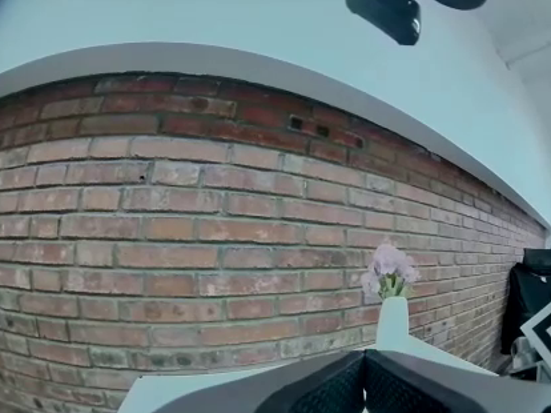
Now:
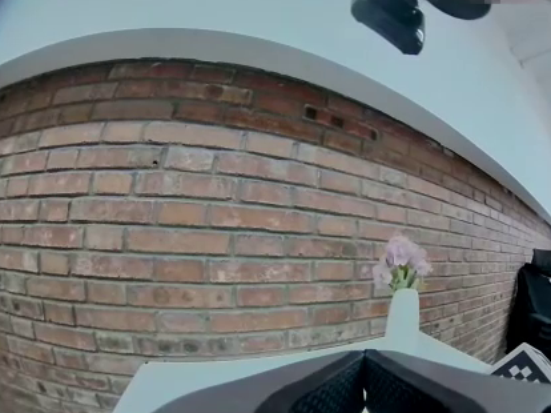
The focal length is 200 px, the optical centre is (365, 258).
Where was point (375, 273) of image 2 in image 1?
[364, 282]
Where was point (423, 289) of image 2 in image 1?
[413, 295]
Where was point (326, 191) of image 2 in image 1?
[313, 201]
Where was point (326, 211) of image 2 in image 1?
[314, 221]
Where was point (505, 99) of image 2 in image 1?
[491, 101]
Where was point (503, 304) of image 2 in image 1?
[496, 304]
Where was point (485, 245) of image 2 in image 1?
[475, 248]
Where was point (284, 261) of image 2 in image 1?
[272, 273]
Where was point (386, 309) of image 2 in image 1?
[377, 317]
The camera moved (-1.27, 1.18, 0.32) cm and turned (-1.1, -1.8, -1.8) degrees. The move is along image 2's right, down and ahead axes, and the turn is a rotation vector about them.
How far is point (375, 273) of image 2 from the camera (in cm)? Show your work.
In image 1: (364, 282)
Lens distortion: small
With the camera's turn undone = (364, 282) rotated by (1.1, 1.8, 1.8) degrees = (370, 278)
Parallax in x = 370 - 375 = -5 px, too small to triangulate
Depth by eye ~ 44.5 cm
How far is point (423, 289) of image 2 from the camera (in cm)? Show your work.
In image 1: (413, 295)
Lens distortion: small
With the camera's turn undone = (413, 295) rotated by (1.1, 1.8, 1.8) degrees = (418, 293)
Parallax in x = 418 - 423 = -5 px, too small to triangulate
Depth by eye ~ 70.3 cm
